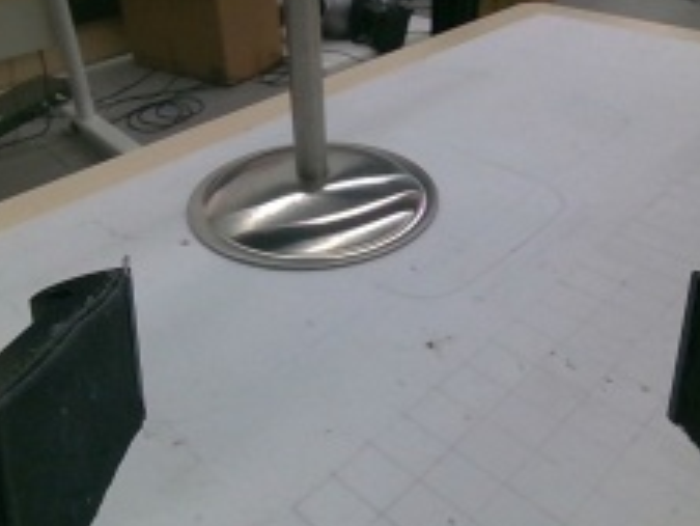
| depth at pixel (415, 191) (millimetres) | 407 |
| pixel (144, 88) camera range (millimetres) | 2350 |
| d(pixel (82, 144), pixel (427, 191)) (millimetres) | 1791 |
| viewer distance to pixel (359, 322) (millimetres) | 317 |
